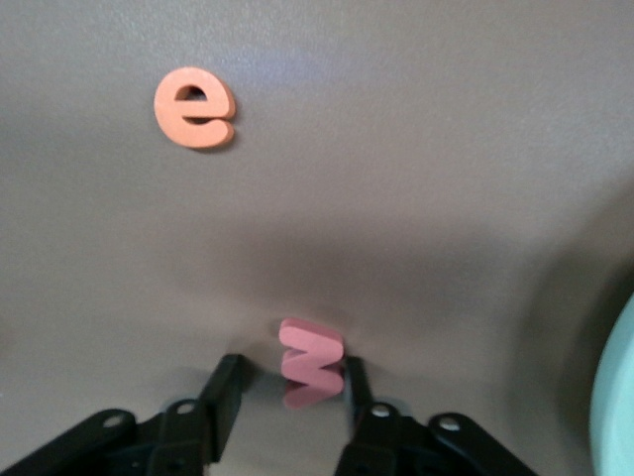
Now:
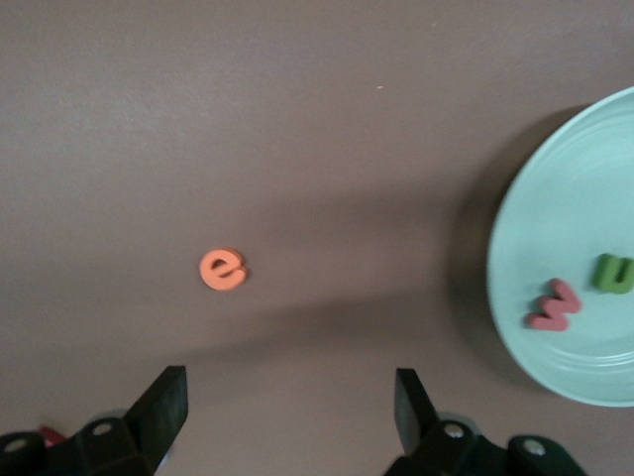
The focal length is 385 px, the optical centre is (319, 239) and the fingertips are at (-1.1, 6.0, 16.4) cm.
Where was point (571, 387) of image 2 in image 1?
out of view
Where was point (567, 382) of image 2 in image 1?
out of view
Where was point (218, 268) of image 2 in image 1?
[188, 103]
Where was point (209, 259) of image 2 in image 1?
[180, 80]
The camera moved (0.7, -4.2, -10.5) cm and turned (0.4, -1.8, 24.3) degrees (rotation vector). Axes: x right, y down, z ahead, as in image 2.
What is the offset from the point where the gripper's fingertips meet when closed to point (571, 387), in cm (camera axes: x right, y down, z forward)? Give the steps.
Match in image 1: out of view, so can't triangulate
Estimated depth: about 24.8 cm
Right of the camera: about 16.4 cm
Down from the camera: about 9.6 cm
From the fingertips = (right, down, depth) - fingertips = (16.4, 9.6, 24.8) - (-1.1, 6.0, 16.4) = (17.5, 3.6, 8.4) cm
Between the fingers? no
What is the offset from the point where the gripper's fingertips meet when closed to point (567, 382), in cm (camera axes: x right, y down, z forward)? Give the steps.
Match in image 1: out of view, so can't triangulate
Estimated depth: about 24.9 cm
Right of the camera: about 16.2 cm
Down from the camera: about 9.4 cm
From the fingertips = (right, down, depth) - fingertips = (16.2, 9.4, 24.9) - (-1.1, 6.0, 16.4) = (17.3, 3.4, 8.5) cm
Between the fingers? no
